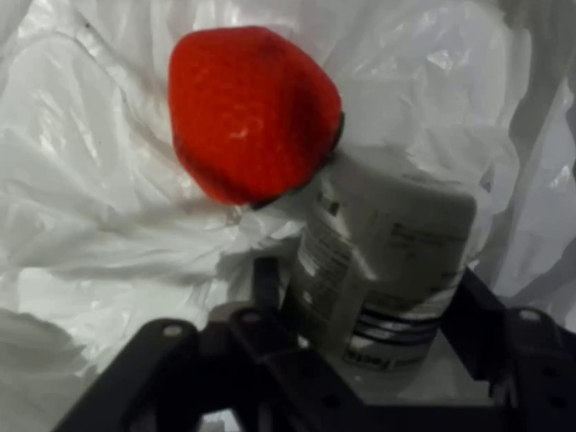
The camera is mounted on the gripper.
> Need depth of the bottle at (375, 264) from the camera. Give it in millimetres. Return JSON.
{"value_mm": 130}
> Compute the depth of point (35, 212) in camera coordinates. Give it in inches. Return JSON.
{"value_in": 6}
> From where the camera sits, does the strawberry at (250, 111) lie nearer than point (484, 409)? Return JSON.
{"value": false}
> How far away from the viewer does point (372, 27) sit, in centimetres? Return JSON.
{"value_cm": 15}
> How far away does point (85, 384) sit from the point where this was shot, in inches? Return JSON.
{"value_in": 7}
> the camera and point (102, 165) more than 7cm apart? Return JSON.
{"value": true}
